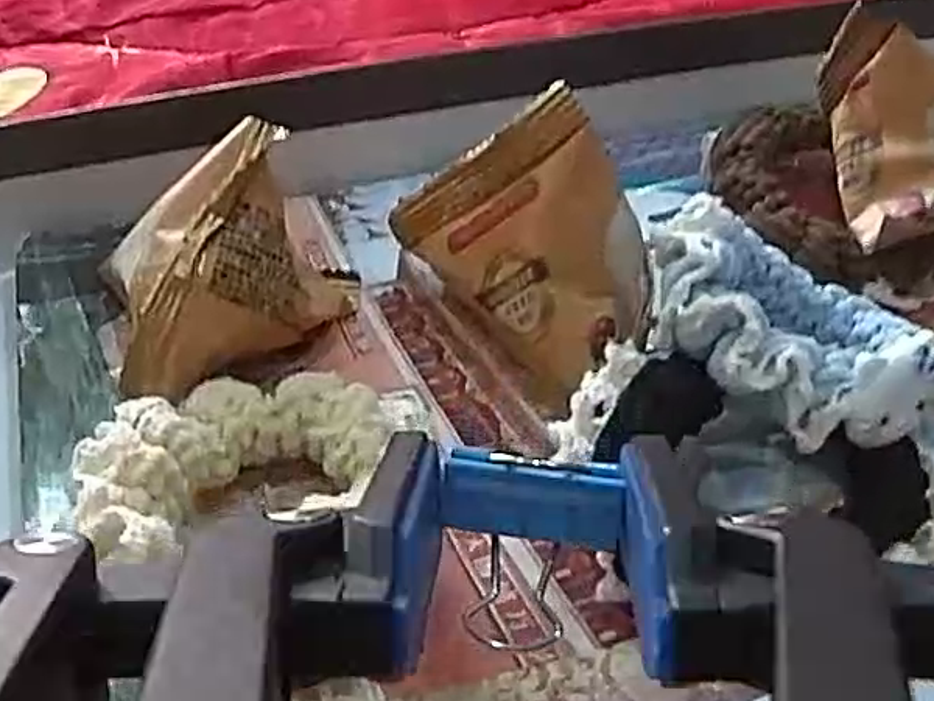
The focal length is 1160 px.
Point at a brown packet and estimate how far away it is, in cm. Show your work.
Position in the image: (528, 229)
Opposite edges: (471, 310), (625, 193)
Apparent span = sqrt((625 - 471)^2 + (310 - 193)^2) = 193 px
Physical span: about 4.1 cm
Distance from the camera = focal length * physical span / apparent span = 1160 * 4.1 / 193 = 24.6 cm
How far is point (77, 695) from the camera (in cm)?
8.1
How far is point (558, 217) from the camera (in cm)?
22.4
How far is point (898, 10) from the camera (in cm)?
33.1
